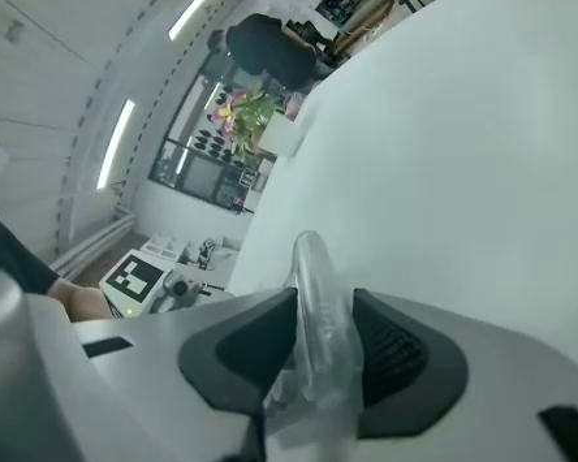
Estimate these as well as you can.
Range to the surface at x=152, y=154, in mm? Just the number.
3665

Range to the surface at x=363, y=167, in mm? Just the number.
155

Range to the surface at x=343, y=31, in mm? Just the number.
2735

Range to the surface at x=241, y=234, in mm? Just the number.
4630

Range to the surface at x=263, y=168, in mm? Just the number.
4108

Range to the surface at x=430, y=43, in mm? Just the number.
95

